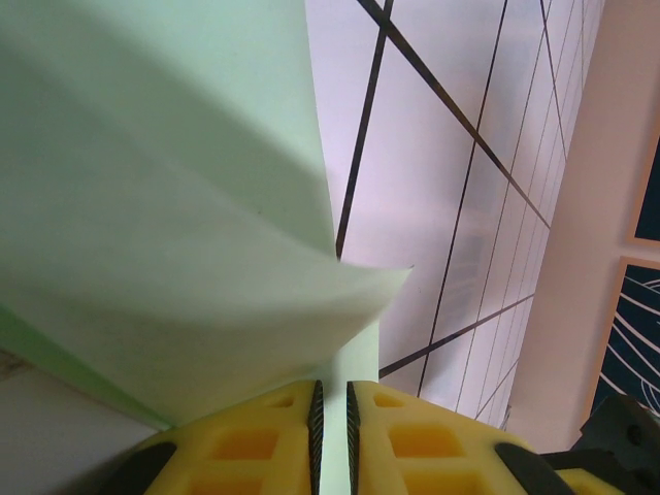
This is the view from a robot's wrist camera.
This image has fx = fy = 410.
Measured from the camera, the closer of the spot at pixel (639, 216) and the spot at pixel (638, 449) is the spot at pixel (638, 449).
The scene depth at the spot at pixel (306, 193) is 9 cm.
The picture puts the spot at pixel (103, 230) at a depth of 5 cm.
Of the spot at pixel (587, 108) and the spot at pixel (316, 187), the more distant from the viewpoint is the spot at pixel (587, 108).
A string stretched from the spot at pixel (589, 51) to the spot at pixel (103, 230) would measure 67 cm.
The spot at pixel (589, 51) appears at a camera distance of 54 cm.
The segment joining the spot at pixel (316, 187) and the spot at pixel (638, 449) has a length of 15 cm.
